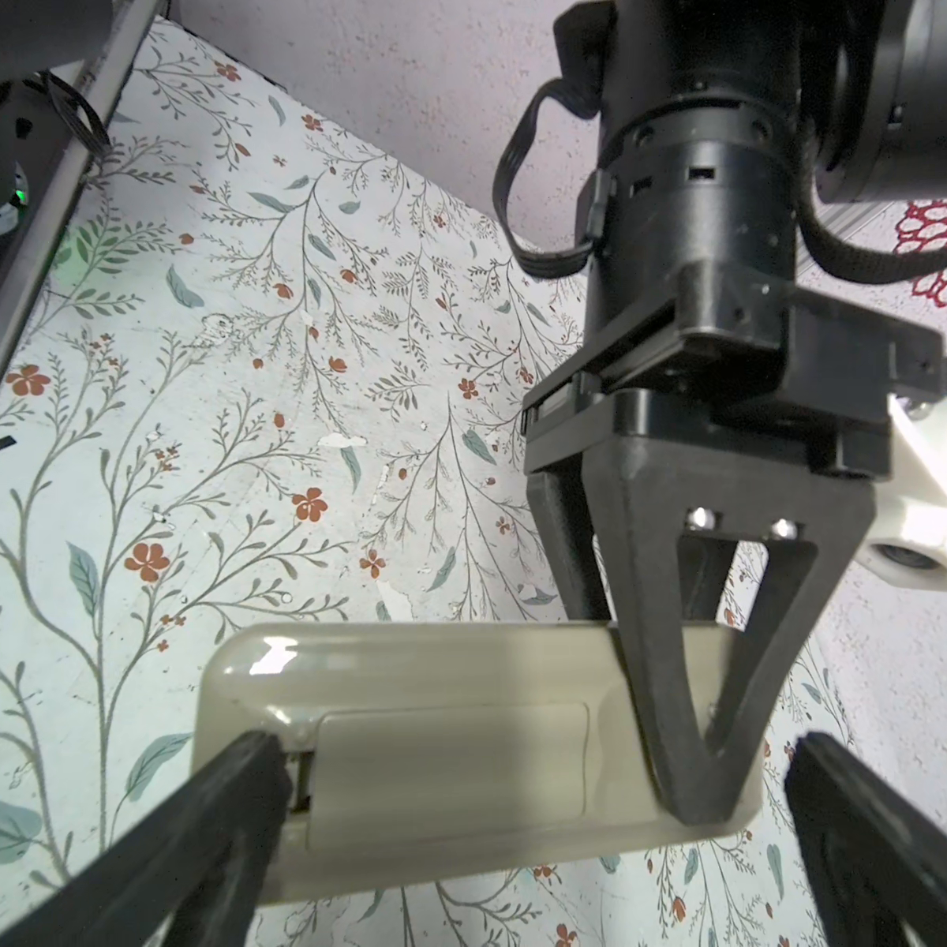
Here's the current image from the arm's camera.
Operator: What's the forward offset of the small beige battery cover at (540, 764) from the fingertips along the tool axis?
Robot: approx. 0.012m
